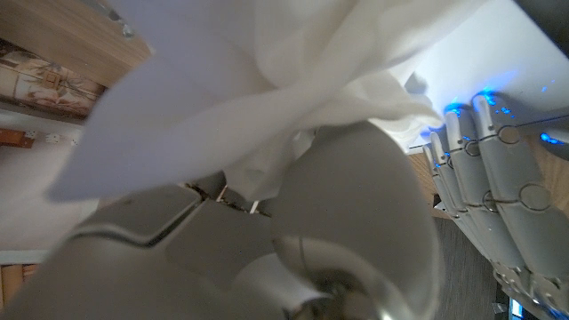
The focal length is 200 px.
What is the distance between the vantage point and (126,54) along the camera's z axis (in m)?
0.224

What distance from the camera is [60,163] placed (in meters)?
0.328

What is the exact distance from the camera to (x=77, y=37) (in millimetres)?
220

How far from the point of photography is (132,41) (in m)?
0.195

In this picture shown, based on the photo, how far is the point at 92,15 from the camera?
175 millimetres

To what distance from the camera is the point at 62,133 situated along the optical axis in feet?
1.075

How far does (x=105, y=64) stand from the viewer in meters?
0.267

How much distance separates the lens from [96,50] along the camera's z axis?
0.235m
